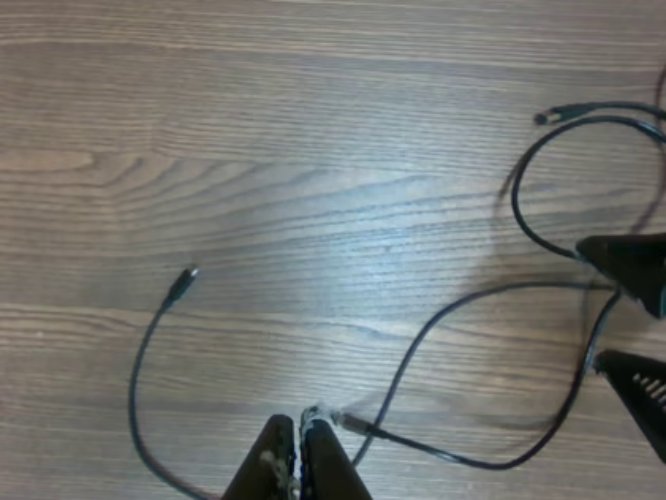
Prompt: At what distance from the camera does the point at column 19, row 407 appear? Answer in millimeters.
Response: 392 millimeters

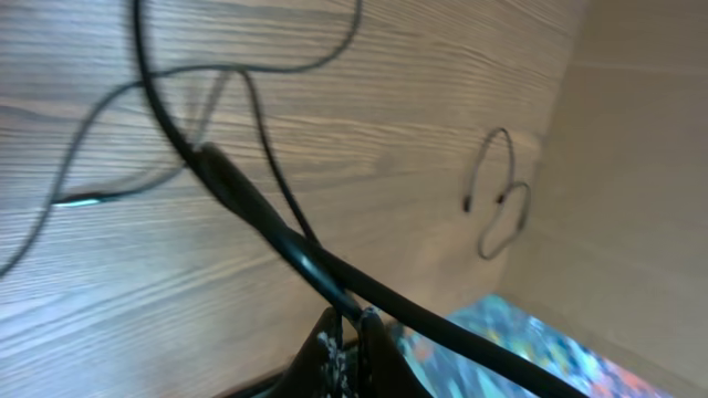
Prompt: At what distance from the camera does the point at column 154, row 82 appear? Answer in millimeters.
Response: 302 millimeters

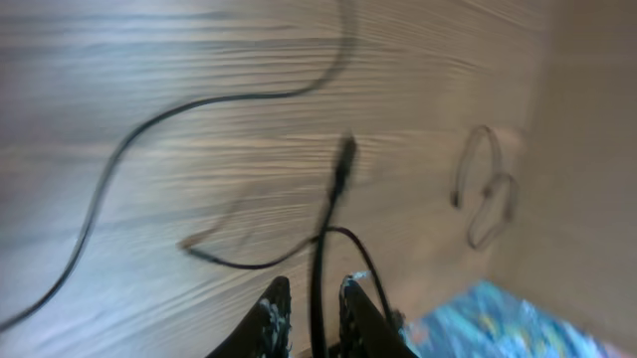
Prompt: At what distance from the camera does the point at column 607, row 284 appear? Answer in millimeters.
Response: 707 millimeters

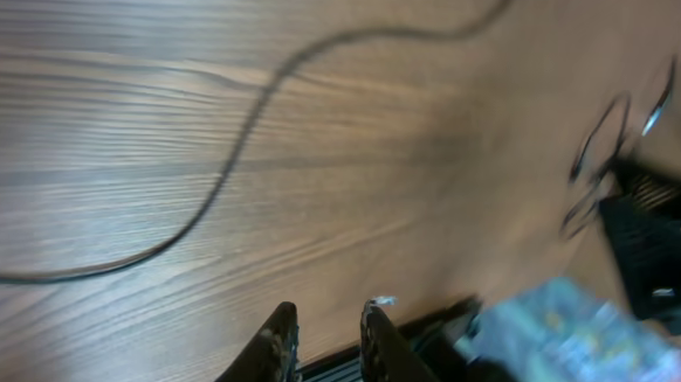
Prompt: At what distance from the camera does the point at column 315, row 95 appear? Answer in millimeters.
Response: 314 millimeters

